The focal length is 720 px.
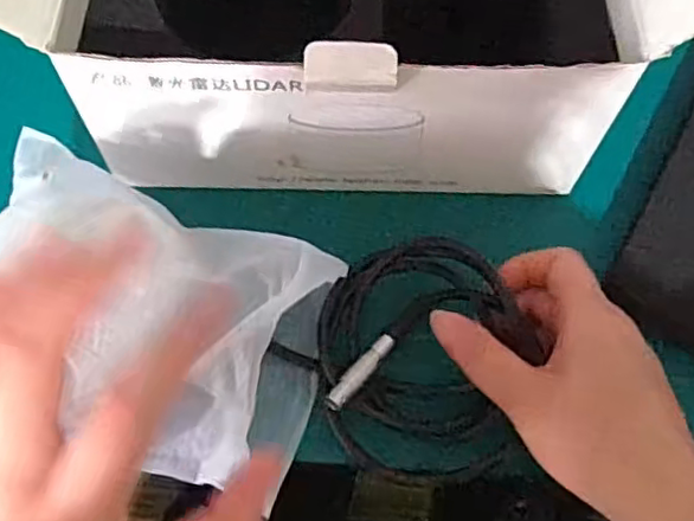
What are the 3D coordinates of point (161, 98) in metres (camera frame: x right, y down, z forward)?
(-0.088, -0.078, 0.335)

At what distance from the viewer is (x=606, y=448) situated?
1.002 ft

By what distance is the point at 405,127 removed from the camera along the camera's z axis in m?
0.354

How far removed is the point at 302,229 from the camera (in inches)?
17.65

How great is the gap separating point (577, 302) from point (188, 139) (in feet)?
0.685

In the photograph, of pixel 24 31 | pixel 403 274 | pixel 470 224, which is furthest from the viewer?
pixel 470 224

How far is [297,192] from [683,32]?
0.229 meters

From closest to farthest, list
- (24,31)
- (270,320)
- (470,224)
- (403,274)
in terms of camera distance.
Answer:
1. (270,320)
2. (24,31)
3. (403,274)
4. (470,224)

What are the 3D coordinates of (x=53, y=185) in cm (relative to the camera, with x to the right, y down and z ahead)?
(-14.0, -3.8, 34.3)

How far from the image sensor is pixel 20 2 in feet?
1.023

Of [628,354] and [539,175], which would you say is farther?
[539,175]

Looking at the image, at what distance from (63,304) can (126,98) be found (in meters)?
0.155

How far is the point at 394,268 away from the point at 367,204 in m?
0.081

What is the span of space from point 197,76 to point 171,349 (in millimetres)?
146

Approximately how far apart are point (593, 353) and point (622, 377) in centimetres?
1.5

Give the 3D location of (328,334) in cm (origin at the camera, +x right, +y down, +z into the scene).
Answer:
(-0.9, 3.5, 37.6)

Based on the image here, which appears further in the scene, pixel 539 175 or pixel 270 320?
pixel 539 175

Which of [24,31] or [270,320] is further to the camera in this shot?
[24,31]

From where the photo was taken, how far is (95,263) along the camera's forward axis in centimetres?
22.4

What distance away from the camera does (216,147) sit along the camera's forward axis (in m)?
0.377

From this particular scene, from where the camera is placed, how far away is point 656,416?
0.306 m

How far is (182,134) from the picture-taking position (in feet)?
1.205

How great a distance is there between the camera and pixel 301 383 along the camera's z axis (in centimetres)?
38.1
